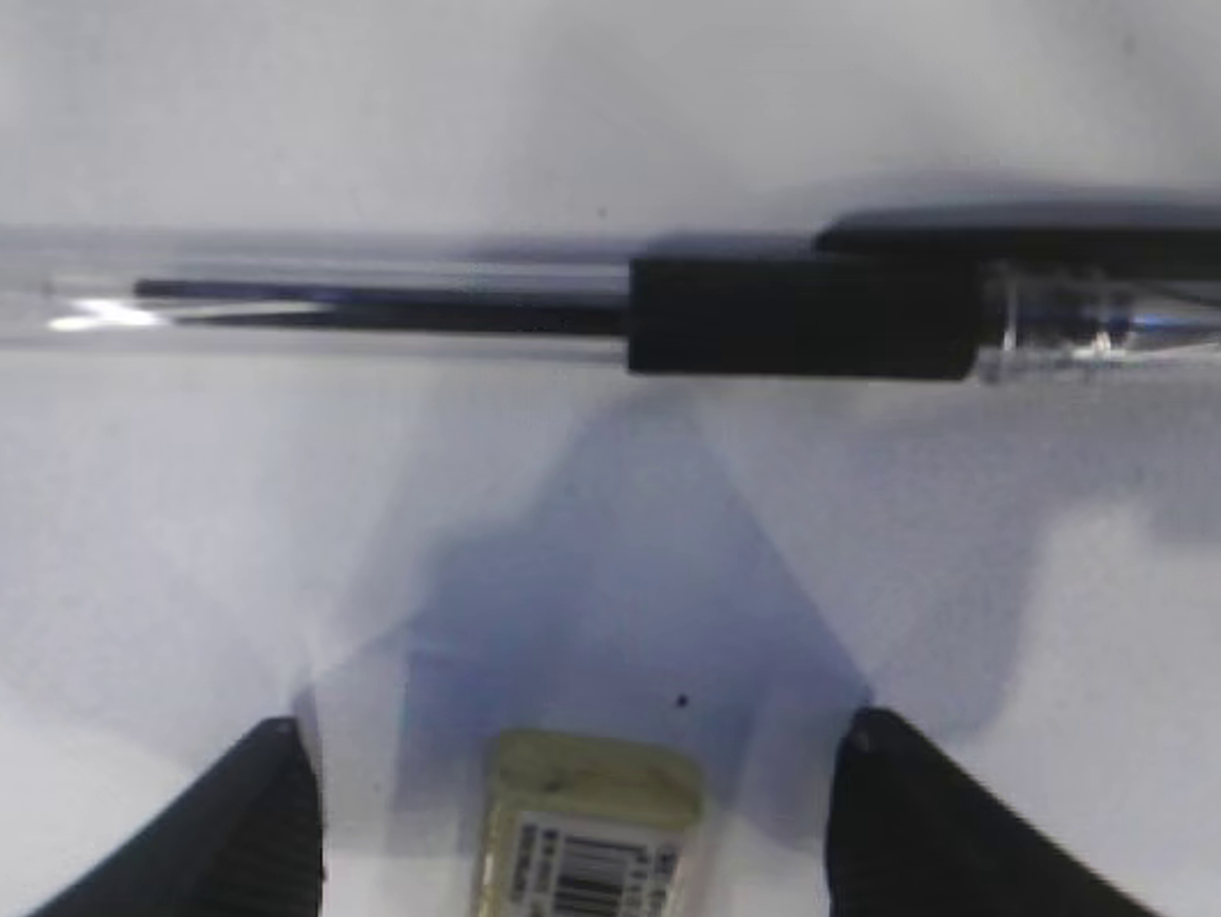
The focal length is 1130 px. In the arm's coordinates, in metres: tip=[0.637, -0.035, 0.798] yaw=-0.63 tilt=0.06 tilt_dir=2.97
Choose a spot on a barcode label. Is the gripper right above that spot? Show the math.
Barcode label: at (581, 895)
Going straight down, the gripper lands at: (567, 745)
Error right in the image: about 0.003 m
Error up in the image: about -0.009 m
Image right, in the arm's axes = (cos(yaw), sin(yaw)) = (cos(-0.63), sin(-0.63)) = (0.808, -0.589)
Image up, in the arm's axes = (-sin(yaw), cos(yaw)) = (0.589, 0.808)
Move = error right * image right + error up * image up = 0.003 * (0.808, -0.589) + (-0.009) * (0.589, 0.808) = (-0.003, -0.009) m
Goal = tip + move = (0.637, -0.035) + (-0.003, -0.009) = (0.634, -0.044) m
Distance to move = sqrt((-0.003)^2 + (-0.009)^2) = 0.009 m
Lined up (within 0.02 m)? 0.009 < 0.02, so yes
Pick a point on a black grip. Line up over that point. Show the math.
Black grip: at (805, 316)
Going straight down, the gripper lands at: (567, 745)
Error right in the image: about 0.020 m
Error up in the image: about 0.048 m
Image right, in the arm's axes = (cos(yaw), sin(yaw)) = (cos(-0.63), sin(-0.63)) = (0.808, -0.589)
Image up, in the arm's axes = (-sin(yaw), cos(yaw)) = (0.589, 0.808)
Move = error right * image right + error up * image up = 0.020 * (0.808, -0.589) + 0.048 * (0.589, 0.808) = (0.044, 0.027) m
Goal = tip + move = (0.637, -0.035) + (0.044, 0.027) = (0.681, -0.008) m
Distance to move = sqrt(0.044^2 + 0.027^2) = 0.052 m
Lined up before moving (within 0.02 m)? 0.052 >= 0.02, so no
